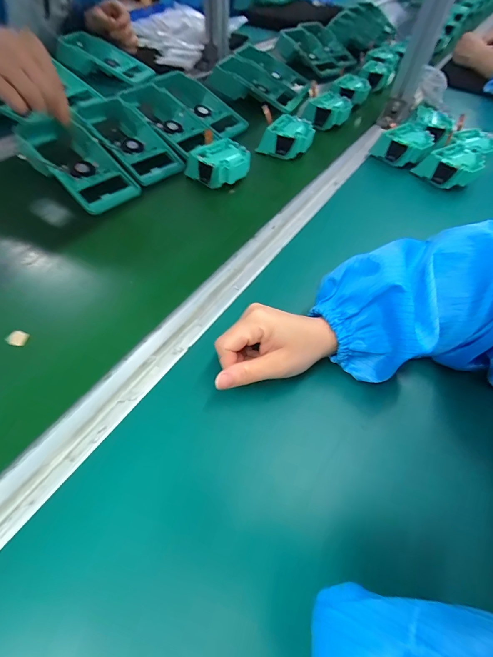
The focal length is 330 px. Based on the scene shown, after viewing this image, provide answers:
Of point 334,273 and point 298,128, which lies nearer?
point 334,273

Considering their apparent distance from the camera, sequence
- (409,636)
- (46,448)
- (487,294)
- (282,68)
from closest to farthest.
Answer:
(409,636) < (46,448) < (487,294) < (282,68)

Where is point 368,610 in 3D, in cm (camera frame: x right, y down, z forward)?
(4.2, 9.7, 11.3)

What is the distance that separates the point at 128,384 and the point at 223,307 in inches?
4.82

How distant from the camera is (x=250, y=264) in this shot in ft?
1.283

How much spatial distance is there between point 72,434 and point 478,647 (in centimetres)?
26.2

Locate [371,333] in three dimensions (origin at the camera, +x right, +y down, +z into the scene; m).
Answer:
(0.107, 0.004, 0.283)

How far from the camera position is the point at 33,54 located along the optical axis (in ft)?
1.262

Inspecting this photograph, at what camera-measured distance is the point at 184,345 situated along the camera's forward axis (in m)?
0.315

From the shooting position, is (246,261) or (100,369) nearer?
(246,261)

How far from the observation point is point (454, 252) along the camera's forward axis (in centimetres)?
30.1

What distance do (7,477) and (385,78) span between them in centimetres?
96.5

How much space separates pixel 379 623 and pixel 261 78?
83.8 centimetres

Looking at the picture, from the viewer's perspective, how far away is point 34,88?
382 mm

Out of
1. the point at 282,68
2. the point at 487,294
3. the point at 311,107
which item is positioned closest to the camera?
the point at 487,294

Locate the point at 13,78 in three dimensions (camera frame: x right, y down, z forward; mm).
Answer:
(-261, -280, 369)

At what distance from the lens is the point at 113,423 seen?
10.55 inches

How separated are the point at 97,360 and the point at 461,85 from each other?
112.7 centimetres

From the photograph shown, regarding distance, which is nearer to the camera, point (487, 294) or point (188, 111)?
point (487, 294)

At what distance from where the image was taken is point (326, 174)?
51.8 centimetres

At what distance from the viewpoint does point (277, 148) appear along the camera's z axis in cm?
53.7

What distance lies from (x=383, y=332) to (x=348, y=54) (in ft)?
3.092

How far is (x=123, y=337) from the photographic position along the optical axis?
82.2 cm
